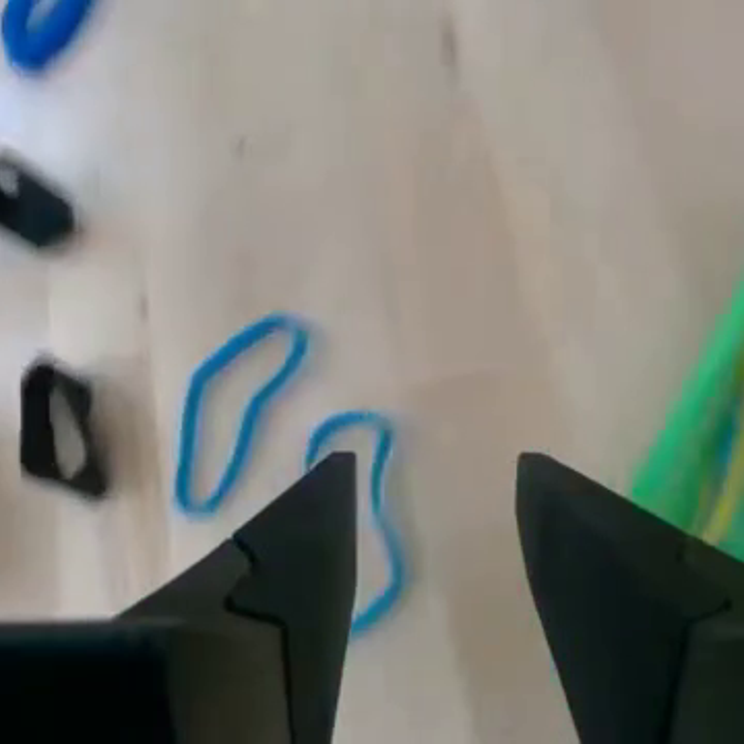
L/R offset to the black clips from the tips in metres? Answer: The left/right gap between the gripper fingers and the black clips measures 0.129 m to the left.
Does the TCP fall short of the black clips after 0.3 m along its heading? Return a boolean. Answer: False
